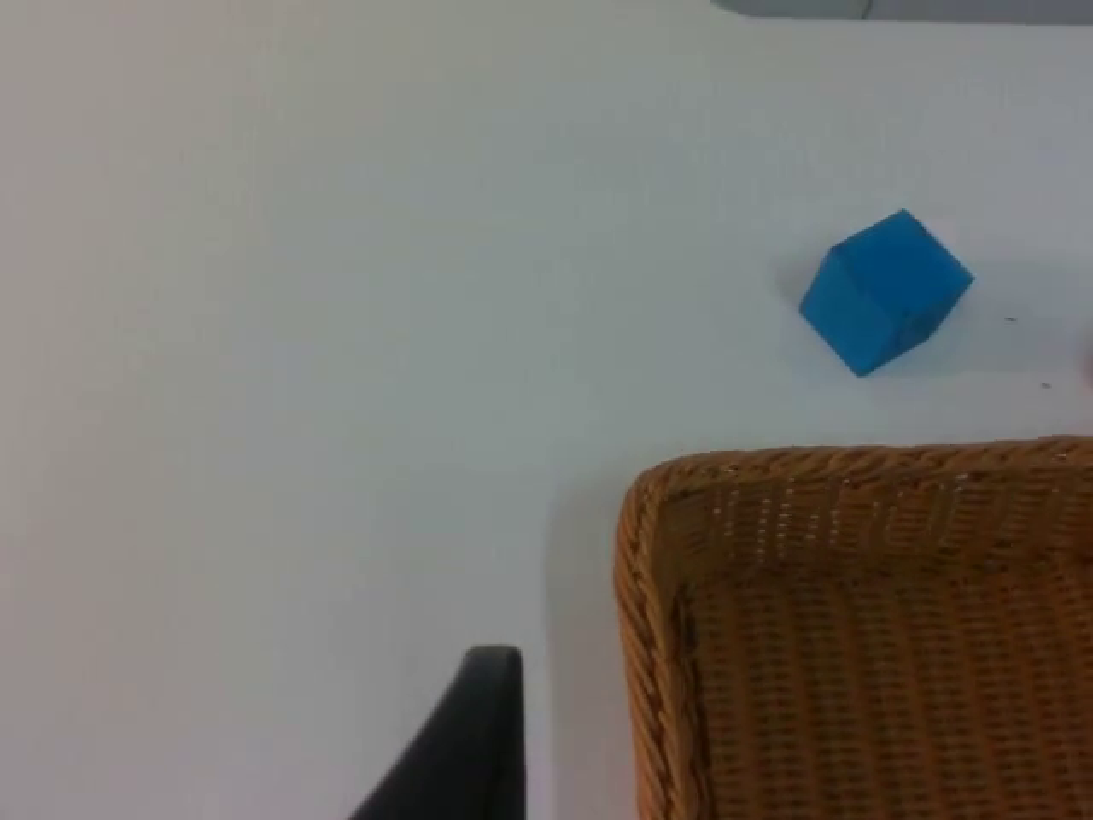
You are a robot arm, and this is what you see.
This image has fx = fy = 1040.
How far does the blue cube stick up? Its top is 49mm up.
